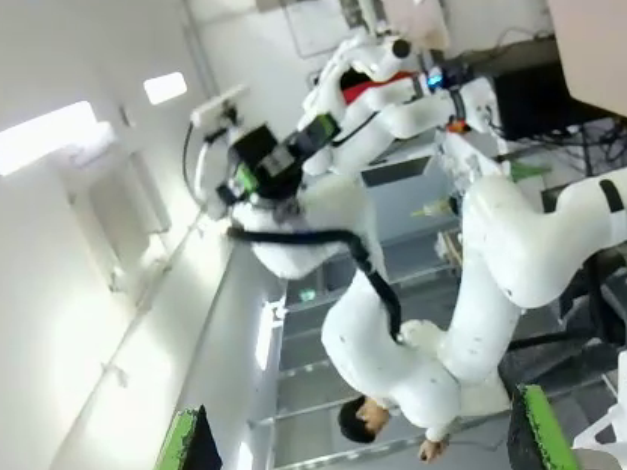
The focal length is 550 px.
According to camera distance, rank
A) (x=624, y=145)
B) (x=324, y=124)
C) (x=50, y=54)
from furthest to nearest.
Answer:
(x=50, y=54) → (x=624, y=145) → (x=324, y=124)

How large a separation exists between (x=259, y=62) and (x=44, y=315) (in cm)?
337.5

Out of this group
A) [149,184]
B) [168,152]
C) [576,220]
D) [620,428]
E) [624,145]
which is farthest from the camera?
[168,152]

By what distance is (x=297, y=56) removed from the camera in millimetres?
4660

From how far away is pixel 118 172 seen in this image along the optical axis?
2.833 metres

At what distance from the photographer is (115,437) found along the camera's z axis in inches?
81.97

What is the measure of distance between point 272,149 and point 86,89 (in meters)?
2.481

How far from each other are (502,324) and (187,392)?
92.27 inches

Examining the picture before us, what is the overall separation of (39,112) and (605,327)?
107.23 inches

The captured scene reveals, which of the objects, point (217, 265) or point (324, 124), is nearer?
point (324, 124)

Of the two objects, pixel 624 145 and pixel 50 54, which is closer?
pixel 624 145

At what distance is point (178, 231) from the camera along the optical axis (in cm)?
348.7

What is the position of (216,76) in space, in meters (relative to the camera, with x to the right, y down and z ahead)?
(-0.885, -1.449, 4.812)

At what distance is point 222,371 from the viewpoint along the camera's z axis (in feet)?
11.041

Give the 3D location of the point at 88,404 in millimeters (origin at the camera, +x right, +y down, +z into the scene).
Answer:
(-901, 653, 1979)

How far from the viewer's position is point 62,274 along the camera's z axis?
6.953 ft

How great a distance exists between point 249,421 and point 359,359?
2.953 meters

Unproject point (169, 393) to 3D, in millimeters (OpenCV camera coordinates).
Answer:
(-737, 794, 2640)

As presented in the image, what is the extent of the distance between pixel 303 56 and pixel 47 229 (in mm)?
3143

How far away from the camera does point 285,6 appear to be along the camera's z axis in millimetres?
4508

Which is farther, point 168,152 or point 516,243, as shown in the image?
point 168,152

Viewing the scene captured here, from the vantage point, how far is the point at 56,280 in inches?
81.55

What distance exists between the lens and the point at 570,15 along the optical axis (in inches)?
30.26
